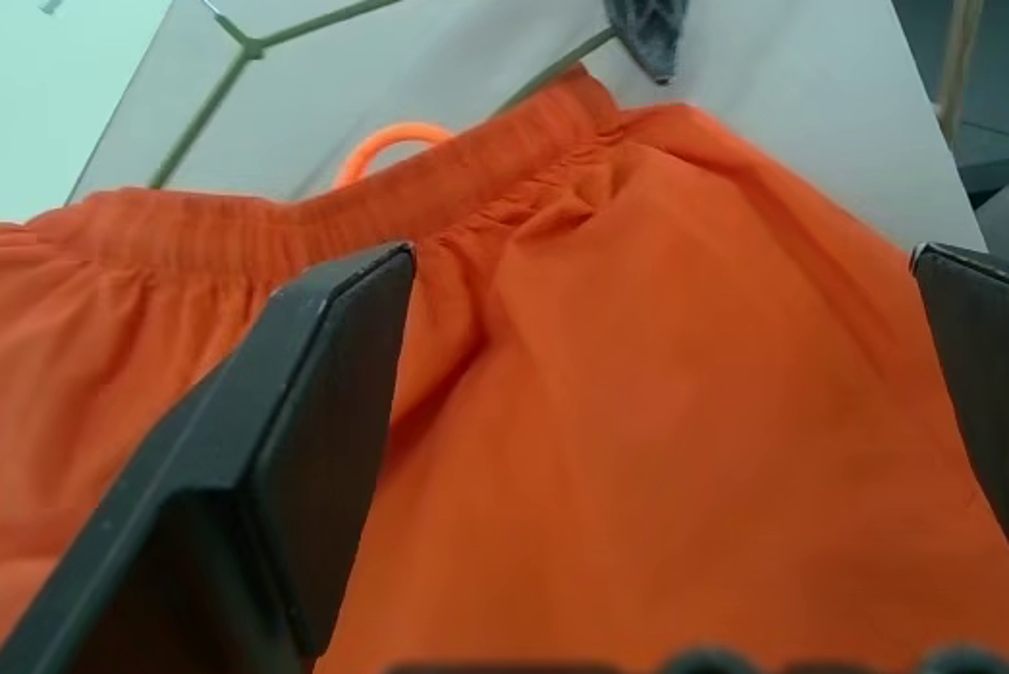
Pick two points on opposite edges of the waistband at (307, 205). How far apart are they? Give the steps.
True span ≈ 19.0 cm
Edges: (98, 260), (619, 124)
Span in the image = √((619 - 98)² + (260 - 124)²) = 538 px
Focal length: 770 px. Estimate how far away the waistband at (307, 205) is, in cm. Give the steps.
Distance from the camera = focal length × true span / span in the image = 770 × 19.0 / 538 = 27.2 cm
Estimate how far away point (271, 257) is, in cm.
26.5
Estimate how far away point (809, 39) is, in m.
0.33
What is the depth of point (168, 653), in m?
0.06
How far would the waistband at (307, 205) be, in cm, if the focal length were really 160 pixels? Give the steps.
Distance from the camera = focal length × true span / span in the image = 160 × 19.0 / 538 = 5.7 cm
